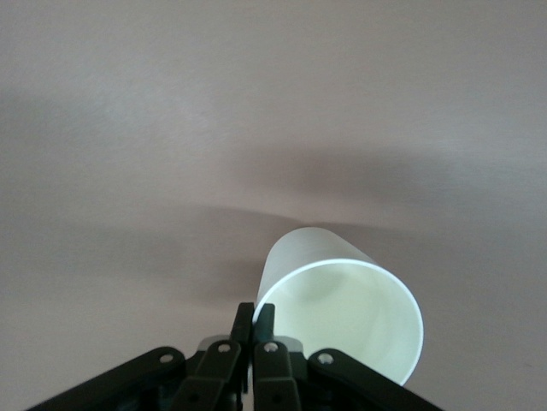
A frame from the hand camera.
the spot at pixel (210,44) depth value: 21.4 cm
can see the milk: No
distance from the cup at (342,308) to the spot at pixel (487,146): 15.1 cm
the spot at pixel (142,204) distance to camera: 23.5 cm
